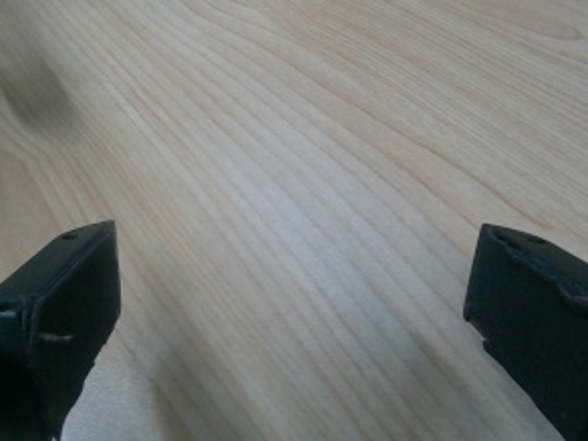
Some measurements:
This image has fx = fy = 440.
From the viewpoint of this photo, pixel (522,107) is 17.0 cm away.
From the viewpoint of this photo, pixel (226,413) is 10.5 cm away.
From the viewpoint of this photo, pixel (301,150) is 15.4 cm away.
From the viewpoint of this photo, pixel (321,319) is 12.0 cm away.
